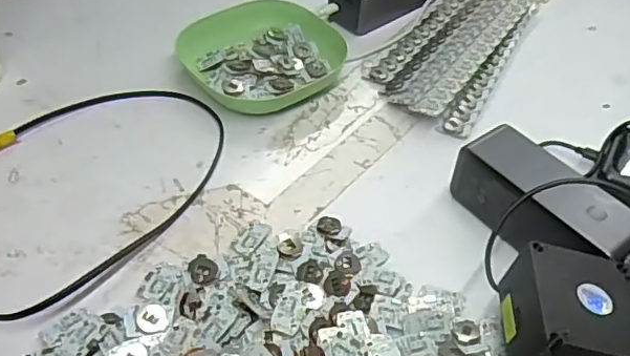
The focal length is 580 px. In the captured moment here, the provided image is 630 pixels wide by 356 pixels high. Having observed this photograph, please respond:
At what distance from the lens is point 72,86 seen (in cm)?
53.8

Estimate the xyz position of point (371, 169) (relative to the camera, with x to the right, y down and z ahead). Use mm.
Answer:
(46, -7, 472)

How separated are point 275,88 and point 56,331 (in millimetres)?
267

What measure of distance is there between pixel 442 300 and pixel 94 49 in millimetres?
419

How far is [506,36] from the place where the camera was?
0.59 meters

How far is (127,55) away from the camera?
0.58m

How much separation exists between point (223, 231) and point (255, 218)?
25 mm

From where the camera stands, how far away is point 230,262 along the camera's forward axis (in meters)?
0.40

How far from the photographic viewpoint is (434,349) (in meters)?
0.35

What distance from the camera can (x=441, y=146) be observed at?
490 millimetres

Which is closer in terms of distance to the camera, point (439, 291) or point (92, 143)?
point (439, 291)

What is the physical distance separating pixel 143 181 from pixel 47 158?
82 millimetres

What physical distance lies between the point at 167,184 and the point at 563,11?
48.8cm

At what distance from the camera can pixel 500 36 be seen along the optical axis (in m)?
0.58

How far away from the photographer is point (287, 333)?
35.0cm

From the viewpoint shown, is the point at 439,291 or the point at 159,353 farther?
the point at 439,291

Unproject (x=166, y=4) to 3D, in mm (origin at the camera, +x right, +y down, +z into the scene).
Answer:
(-162, -188, 639)

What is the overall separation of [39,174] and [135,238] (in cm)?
10.4

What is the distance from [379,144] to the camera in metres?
0.49

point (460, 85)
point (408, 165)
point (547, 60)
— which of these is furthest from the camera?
point (547, 60)

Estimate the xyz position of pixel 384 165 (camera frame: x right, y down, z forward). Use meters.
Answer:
(0.057, -0.010, 0.476)

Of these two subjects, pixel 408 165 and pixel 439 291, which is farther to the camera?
pixel 408 165

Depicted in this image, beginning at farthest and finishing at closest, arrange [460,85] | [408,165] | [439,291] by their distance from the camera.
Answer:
[460,85]
[408,165]
[439,291]
